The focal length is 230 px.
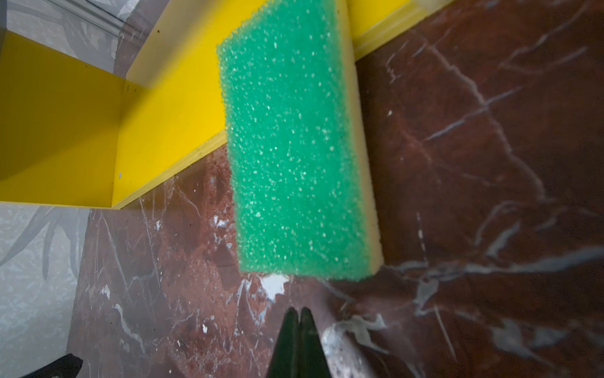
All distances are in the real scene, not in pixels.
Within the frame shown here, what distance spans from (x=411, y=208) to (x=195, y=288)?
0.546 feet

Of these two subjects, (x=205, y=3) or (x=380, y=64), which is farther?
(x=205, y=3)

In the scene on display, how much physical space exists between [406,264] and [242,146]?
88 millimetres

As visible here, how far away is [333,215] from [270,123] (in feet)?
0.161

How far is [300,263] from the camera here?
9.1 centimetres

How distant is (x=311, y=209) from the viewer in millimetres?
88

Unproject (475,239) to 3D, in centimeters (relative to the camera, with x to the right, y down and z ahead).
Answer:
(5.7, 1.6, 7.6)

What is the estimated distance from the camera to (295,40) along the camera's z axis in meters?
0.094

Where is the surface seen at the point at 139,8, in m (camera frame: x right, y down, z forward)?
(-0.298, -0.309, 0.404)

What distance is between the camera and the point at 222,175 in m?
0.172

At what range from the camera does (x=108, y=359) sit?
0.927 feet

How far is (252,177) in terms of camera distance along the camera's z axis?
0.357 ft

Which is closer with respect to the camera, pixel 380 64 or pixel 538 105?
pixel 538 105

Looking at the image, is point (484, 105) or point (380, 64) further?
point (380, 64)

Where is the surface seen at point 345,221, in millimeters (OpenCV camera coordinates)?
(15, 10, 79)

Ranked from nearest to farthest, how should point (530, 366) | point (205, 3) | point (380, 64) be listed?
1. point (530, 366)
2. point (380, 64)
3. point (205, 3)

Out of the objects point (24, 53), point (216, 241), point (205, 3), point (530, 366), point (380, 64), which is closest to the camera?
point (530, 366)

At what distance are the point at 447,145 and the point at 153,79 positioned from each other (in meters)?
0.315

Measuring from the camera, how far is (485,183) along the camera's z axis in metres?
0.077

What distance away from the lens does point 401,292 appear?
0.287 ft

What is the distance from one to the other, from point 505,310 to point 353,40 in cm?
10.7

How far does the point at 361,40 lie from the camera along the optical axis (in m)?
0.101

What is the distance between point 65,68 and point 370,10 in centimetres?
41.9
